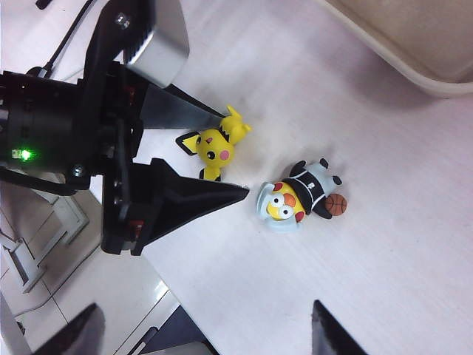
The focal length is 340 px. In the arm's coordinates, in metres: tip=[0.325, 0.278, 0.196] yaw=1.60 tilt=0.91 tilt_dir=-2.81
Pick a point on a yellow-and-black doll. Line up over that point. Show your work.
Yellow-and-black doll: at (216, 145)
Going straight down, the gripper lands at: (312, 293)
Error right in the picture ≈ -0.064 m
Error up in the picture ≈ 0.108 m
Picture right, in the arm's axes = (cos(yaw), sin(yaw)) = (cos(1.60), sin(1.60)) = (-0.029, 1.000)
Picture up, in the arm's axes = (-sin(yaw), cos(yaw)) = (-1.000, -0.029)
Move = error right × picture right + error up × picture up = -0.064 × (-0.029, 1.000) + 0.108 × (-1.000, -0.029) = (-0.106, -0.067) m
Target = tip + move = (0.325, 0.278) + (-0.106, -0.067) = (0.219, 0.211) m
Length of the move = √((-0.106)² + (-0.067)²) = 0.125 m
Lined up already (within 0.02 m)? 0.125 ≥ 0.02, so no
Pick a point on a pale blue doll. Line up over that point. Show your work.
Pale blue doll: at (299, 195)
Going straight down, the gripper lands at: (312, 293)
Error right in the picture ≈ -0.001 m
Error up in the picture ≈ 0.065 m
Picture right, in the arm's axes = (cos(yaw), sin(yaw)) = (cos(1.60), sin(1.60)) = (-0.029, 1.000)
Picture up, in the arm's axes = (-sin(yaw), cos(yaw)) = (-1.000, -0.029)
Move = error right × picture right + error up × picture up = -0.001 × (-0.029, 1.000) + 0.065 × (-1.000, -0.029) = (-0.065, -0.003) m
Target = tip + move = (0.325, 0.278) + (-0.065, -0.003) = (0.260, 0.275) m
Length of the move = √((-0.065)² + (-0.003)²) = 0.065 m
Lined up already (within 0.02 m)? 0.065 ≥ 0.02, so no
